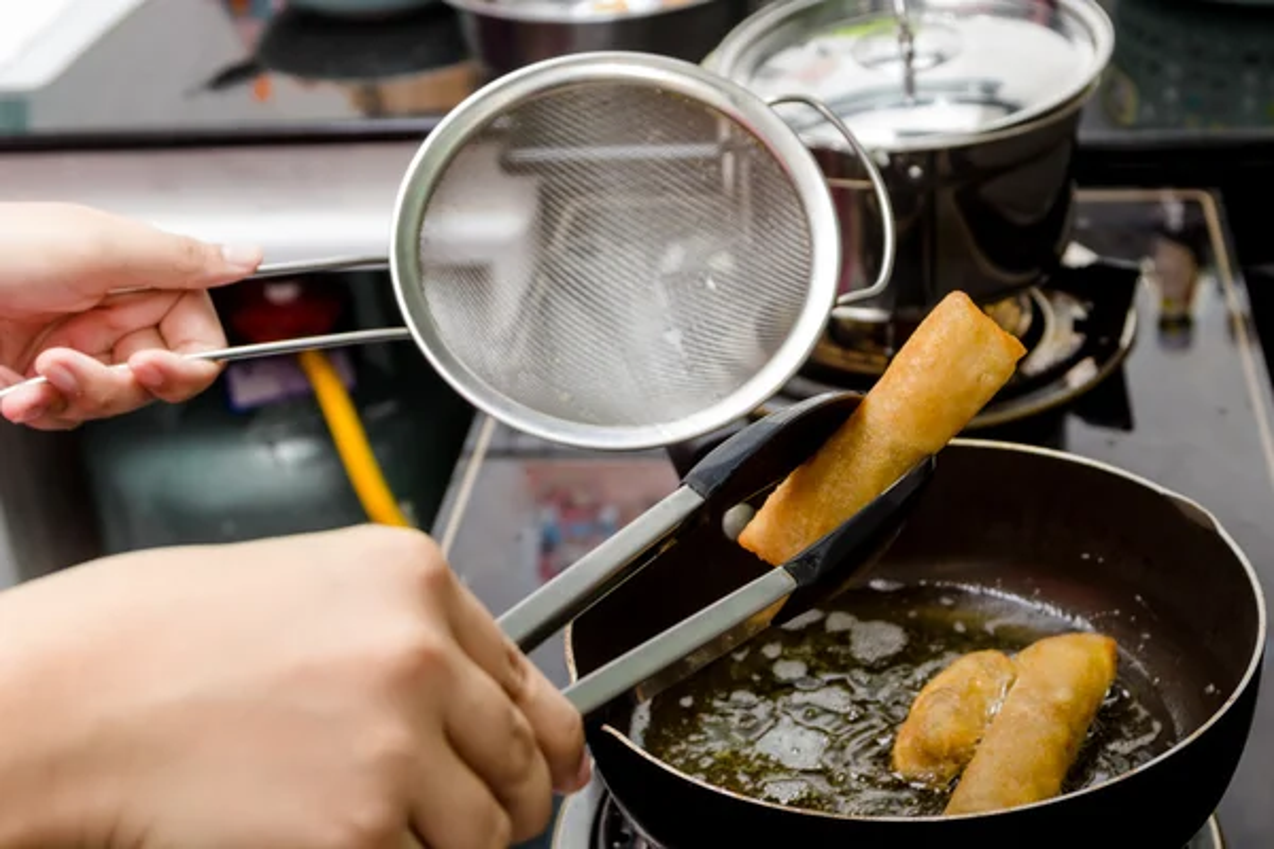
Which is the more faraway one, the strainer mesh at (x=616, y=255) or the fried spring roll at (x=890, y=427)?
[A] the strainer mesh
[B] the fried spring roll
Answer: A
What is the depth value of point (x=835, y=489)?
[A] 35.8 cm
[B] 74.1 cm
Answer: B
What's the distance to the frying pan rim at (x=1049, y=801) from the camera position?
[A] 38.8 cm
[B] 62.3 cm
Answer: B
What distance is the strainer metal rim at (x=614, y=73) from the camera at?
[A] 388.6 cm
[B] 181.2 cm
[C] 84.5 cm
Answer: C
